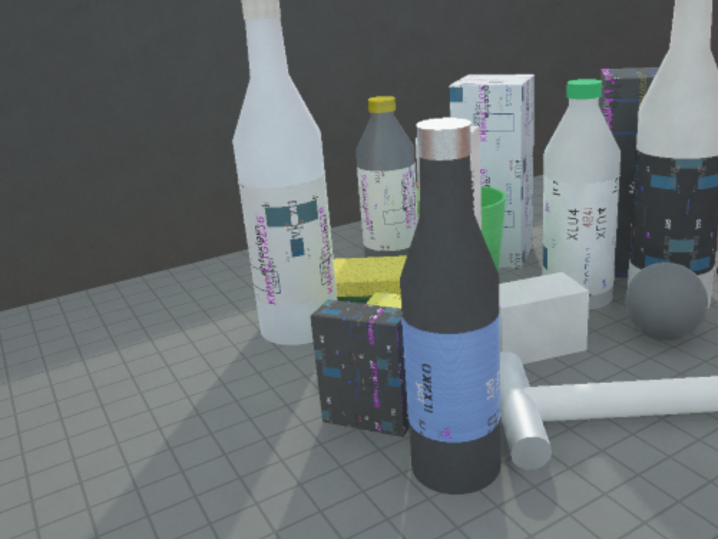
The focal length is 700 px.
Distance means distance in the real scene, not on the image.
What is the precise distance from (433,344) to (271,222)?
24.4 centimetres

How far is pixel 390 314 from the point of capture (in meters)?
0.49

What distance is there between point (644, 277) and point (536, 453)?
0.693 feet

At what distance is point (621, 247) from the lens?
2.332 feet

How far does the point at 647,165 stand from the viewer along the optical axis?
605mm

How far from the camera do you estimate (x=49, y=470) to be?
0.51 metres

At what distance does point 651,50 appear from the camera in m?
1.36

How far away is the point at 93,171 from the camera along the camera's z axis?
0.93 m

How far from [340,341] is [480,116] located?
0.34 m

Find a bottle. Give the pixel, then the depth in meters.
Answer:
(281, 187), 0.592 meters

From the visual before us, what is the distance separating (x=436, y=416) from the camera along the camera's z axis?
42.8cm

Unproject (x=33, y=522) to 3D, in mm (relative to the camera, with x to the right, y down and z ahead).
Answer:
(-206, 160, 462)

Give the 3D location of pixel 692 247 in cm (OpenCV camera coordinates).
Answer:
(29.8, -2.0, 60.9)

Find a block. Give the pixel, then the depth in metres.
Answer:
[543, 317], 0.572 metres

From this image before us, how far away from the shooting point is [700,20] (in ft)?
1.82

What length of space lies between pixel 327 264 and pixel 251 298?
14.5 cm

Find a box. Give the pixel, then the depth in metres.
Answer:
(361,366), 0.497 metres
